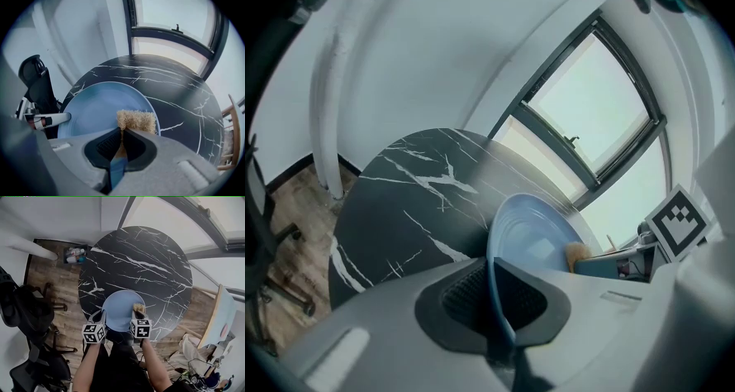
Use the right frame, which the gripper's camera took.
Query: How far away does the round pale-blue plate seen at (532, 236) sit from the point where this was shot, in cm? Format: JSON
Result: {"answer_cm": 17.1}
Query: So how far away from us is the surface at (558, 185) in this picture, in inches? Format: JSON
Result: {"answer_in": 36.5}
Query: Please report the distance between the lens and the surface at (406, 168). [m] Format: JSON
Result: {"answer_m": 0.136}
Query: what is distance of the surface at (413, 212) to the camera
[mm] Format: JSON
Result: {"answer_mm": 107}
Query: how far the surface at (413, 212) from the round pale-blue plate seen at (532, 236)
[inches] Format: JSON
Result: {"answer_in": 6.1}
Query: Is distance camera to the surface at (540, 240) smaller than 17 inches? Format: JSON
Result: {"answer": true}
